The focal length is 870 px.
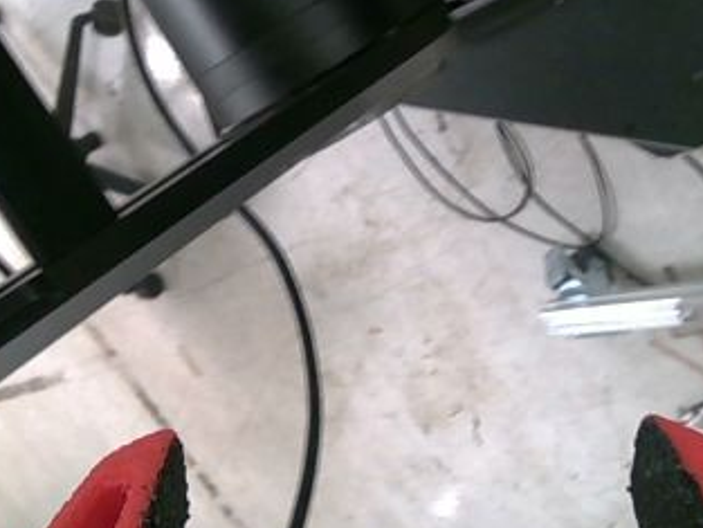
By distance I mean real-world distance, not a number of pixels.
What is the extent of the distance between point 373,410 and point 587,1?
119.7cm

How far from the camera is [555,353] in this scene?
4.749 ft

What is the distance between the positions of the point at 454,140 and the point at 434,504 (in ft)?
2.963

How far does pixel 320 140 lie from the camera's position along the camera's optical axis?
33.8cm

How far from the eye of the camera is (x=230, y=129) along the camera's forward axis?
38.5cm

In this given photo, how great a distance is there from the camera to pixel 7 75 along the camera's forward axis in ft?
0.865

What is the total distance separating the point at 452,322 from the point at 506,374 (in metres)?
0.131

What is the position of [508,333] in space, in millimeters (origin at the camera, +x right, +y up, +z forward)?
(266, -118, 1483)

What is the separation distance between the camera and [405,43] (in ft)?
1.208

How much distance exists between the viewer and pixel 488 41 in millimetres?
822

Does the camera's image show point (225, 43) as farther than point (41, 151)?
Yes

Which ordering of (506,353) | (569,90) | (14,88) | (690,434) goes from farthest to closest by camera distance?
(506,353) > (569,90) > (14,88) > (690,434)

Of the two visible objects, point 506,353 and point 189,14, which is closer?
point 189,14

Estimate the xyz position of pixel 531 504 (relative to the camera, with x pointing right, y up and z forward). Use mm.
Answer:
(348, -466, 1697)

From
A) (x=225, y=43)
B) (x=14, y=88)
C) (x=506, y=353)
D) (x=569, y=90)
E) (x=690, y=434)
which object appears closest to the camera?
(x=690, y=434)

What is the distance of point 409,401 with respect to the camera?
5.705ft

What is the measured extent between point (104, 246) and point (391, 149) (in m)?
1.156

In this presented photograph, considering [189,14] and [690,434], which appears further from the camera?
[189,14]

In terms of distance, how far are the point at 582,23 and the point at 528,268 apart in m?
0.646

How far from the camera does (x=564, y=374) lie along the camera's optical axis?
1.457m

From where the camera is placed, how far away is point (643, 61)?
0.769 meters

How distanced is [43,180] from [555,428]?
1.392 meters

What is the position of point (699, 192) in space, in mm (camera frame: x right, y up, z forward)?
(457, 95, 1142)
